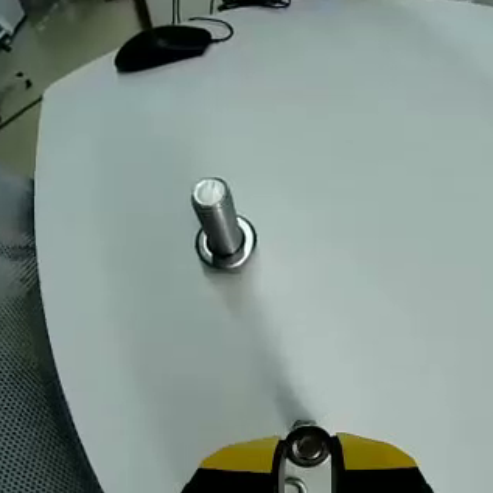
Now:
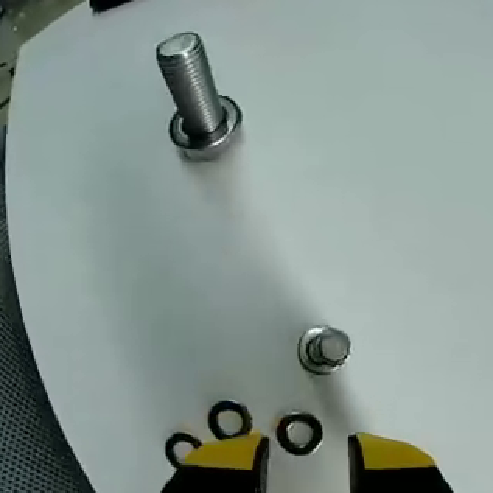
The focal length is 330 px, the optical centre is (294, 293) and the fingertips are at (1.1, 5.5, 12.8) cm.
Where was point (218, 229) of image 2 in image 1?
[235, 335]
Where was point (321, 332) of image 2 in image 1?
[309, 426]
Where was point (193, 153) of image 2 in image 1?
[215, 269]
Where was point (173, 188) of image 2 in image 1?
[197, 294]
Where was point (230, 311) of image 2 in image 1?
[242, 401]
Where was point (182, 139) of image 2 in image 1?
[206, 255]
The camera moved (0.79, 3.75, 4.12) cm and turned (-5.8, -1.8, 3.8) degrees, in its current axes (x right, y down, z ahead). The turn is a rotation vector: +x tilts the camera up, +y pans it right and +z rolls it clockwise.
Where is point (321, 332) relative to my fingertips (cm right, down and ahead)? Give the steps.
In image 1: (309, 426)
Lens distortion: too large to triangulate
Depth by eye ~ 13.7 cm
Right of the camera = (x - centre x) * depth / focal length = (321 - 294) * 13.7 / 330 = 1.1 cm
Down from the camera = (y - centre y) * depth / focal length = (332 - 293) * 13.7 / 330 = 1.6 cm
Offset = (right, down, depth) - fingertips = (1.1, 1.6, 13.7) - (1.1, 5.5, 12.8) = (0.0, -3.9, 0.9) cm
If I closed now, would that point be between the fingertips? no
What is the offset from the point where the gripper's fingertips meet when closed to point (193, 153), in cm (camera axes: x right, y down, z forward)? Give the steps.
In image 1: (215, 269)
Lens distortion: too large to triangulate
Depth by eye ~ 14.5 cm
Right of the camera ~ -4.9 cm
Down from the camera ~ -6.8 cm
Offset = (right, down, depth) - fingertips = (-4.9, -6.8, 14.5) - (1.1, 5.5, 12.8) = (-6.0, -12.3, 1.7) cm
If I closed now, would that point be between the fingertips? no
